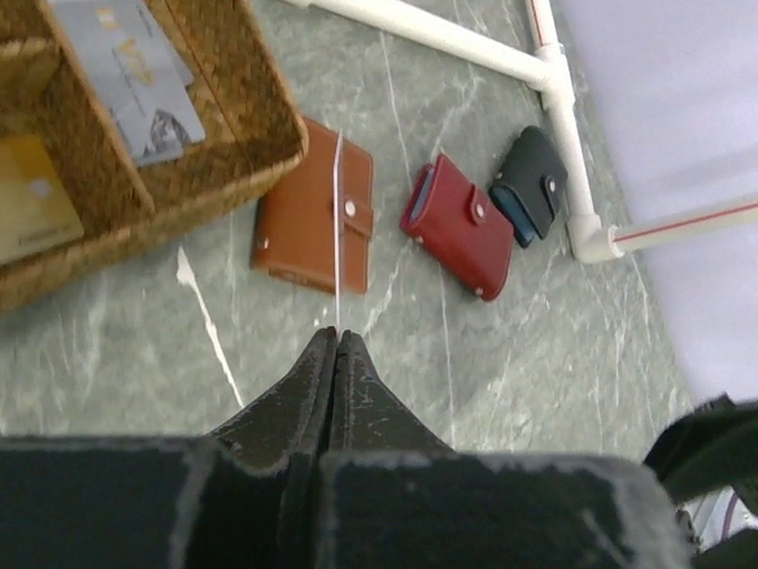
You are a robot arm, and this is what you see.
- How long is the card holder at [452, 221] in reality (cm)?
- approx. 10.5 centimetres
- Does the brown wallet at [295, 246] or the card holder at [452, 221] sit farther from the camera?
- the card holder
